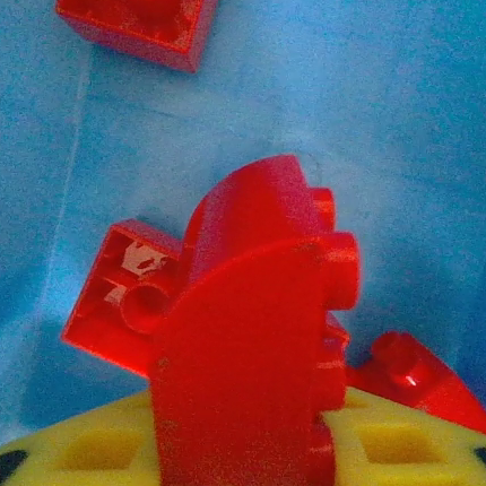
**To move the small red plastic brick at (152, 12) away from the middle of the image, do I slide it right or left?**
left

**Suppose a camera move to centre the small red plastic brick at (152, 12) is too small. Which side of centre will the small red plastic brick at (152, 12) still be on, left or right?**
left

